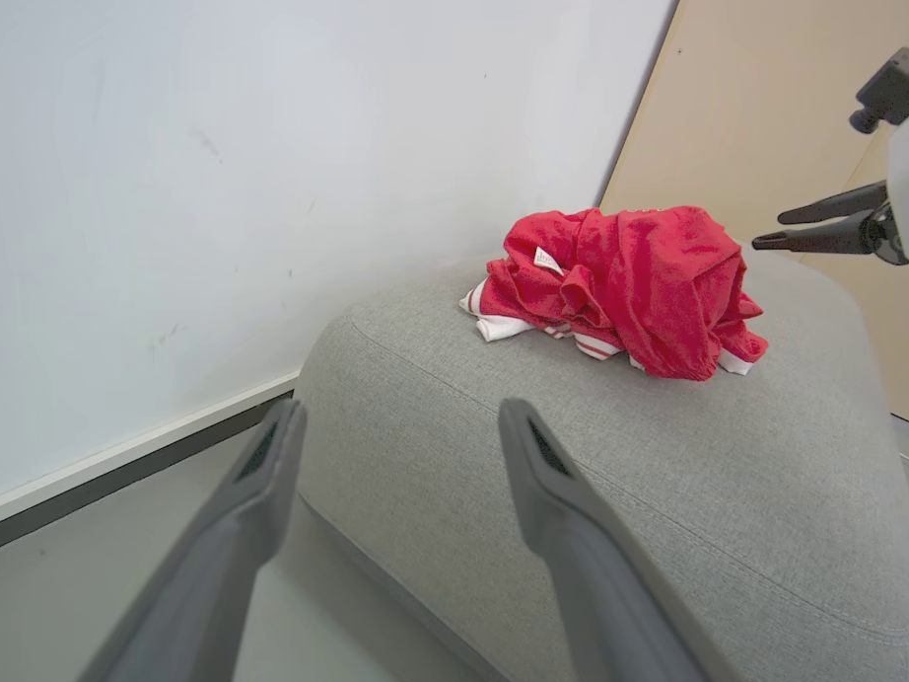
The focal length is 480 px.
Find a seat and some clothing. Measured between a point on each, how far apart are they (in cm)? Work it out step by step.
Seat: at (647, 494), depth: about 34.1 cm
Clothing: at (627, 287), depth: about 39.1 cm
Gap across the image: about 15.8 cm
Depth gap = 39.1 - 34.1 = 5.0 cm
Total distance = sqrt(gap across the image^2 + depth gap^2) = sqrt(15.8^2 + 5.0^2) = 16.6 cm
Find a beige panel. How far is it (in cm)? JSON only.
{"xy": [795, 100], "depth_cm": 112.8}
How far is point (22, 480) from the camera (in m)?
0.54
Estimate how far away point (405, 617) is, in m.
0.57
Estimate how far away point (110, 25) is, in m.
0.40
